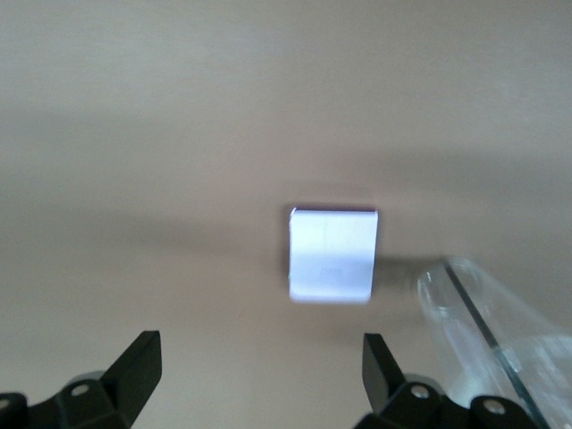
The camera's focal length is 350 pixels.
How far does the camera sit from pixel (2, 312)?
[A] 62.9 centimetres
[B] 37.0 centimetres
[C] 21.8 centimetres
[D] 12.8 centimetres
[B] 37.0 centimetres
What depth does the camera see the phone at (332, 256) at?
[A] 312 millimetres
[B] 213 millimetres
[A] 312 millimetres
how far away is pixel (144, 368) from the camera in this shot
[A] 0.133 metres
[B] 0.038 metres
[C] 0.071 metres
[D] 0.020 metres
[A] 0.133 metres
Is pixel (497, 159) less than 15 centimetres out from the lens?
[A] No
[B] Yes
[A] No
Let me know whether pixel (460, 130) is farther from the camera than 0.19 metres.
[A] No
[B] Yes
[B] Yes
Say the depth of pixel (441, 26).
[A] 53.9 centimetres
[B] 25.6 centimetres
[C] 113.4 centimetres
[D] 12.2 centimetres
[B] 25.6 centimetres
